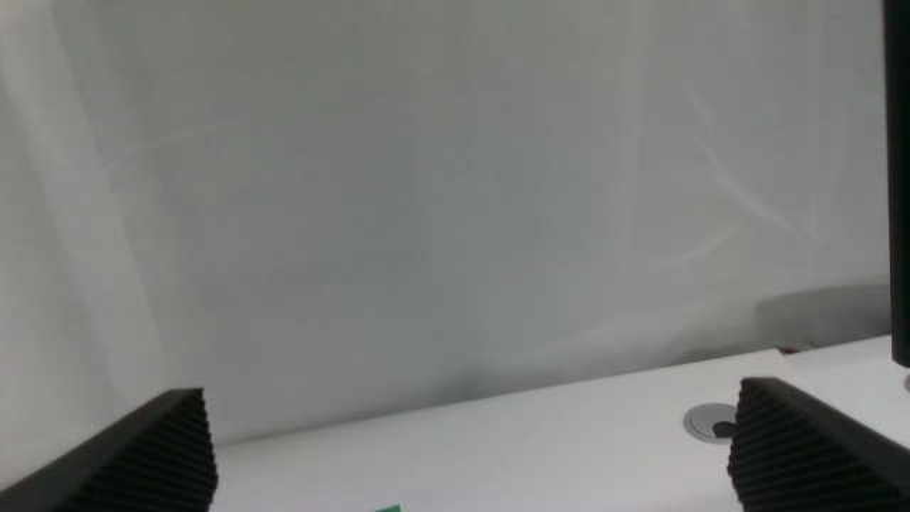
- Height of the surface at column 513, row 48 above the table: 33 centimeters
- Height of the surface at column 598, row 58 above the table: 31 centimeters
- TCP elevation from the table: 28 centimeters
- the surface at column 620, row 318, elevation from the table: 5 centimeters
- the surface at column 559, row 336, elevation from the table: 5 centimeters
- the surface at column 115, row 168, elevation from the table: 29 centimeters
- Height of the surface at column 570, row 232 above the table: 15 centimeters
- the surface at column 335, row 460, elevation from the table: 0 centimeters
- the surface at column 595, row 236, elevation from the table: 15 centimeters
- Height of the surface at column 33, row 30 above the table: 40 centimeters
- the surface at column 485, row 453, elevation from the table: 0 centimeters
